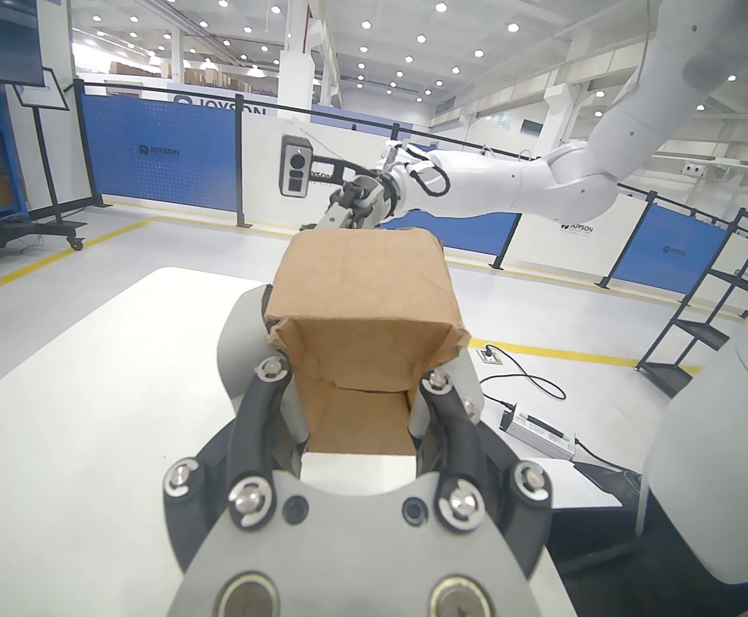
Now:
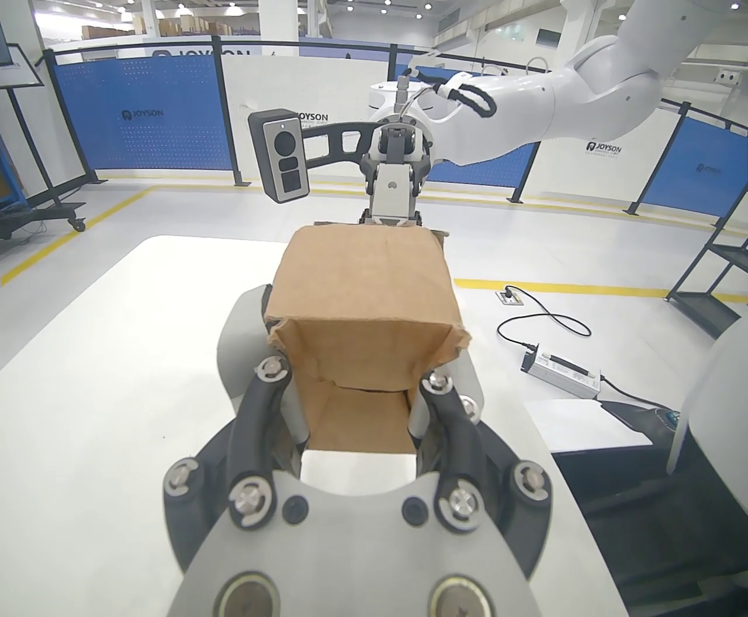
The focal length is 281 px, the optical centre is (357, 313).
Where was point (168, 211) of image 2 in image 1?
[168, 241]
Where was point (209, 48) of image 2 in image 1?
[228, 102]
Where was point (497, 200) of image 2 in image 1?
[479, 264]
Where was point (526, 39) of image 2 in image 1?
[511, 127]
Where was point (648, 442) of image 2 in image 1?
[618, 503]
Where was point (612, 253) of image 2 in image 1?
[584, 322]
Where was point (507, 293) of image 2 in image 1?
[487, 352]
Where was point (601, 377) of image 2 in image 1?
[575, 440]
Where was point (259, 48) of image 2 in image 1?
[275, 111]
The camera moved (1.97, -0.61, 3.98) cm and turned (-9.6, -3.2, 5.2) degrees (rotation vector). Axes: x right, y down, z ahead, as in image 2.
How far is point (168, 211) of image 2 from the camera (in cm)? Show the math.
Same point in image 1: (168, 241)
Lens distortion: small
Corrected for the turn = (168, 241) rotated by (9.6, 3.2, -5.2) degrees = (173, 209)
Parallax in x = 173 - 168 = 5 px, too small to triangulate
Depth ~ 217.4 cm
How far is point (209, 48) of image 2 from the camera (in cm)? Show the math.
Same point in image 1: (228, 102)
Lens distortion: too large to triangulate
Depth ~ 209.7 cm
